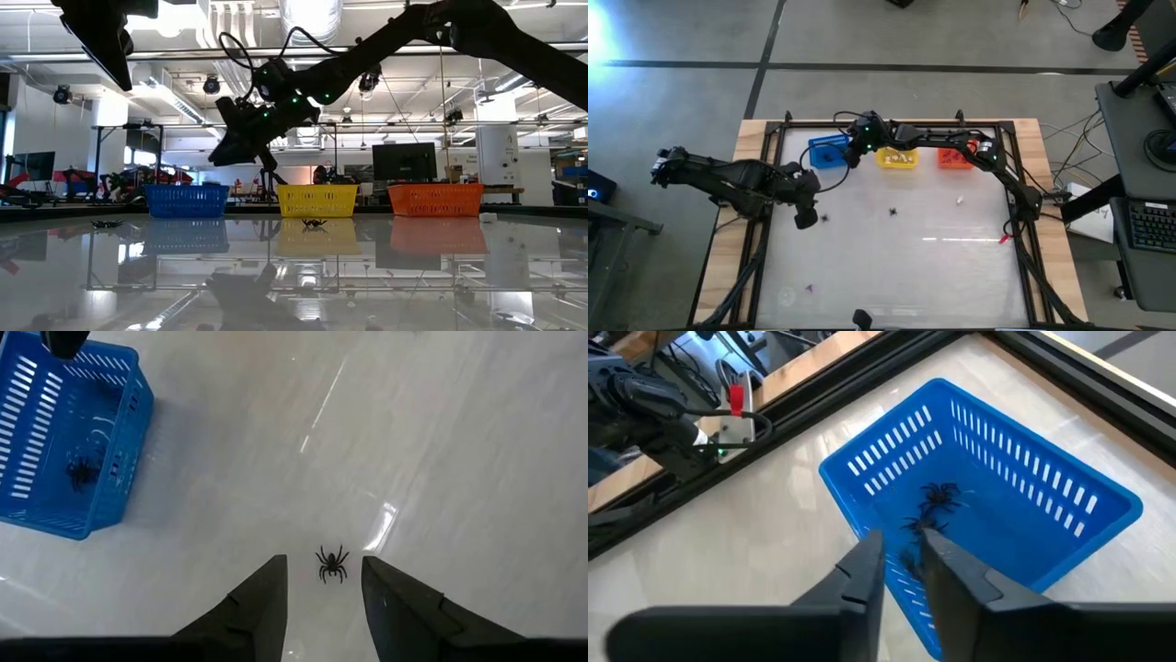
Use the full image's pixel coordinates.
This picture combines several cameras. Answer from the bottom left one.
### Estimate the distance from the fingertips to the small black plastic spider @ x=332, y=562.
Right now, the small black plastic spider @ x=332, y=562 is 17.3 cm from the gripper tips.

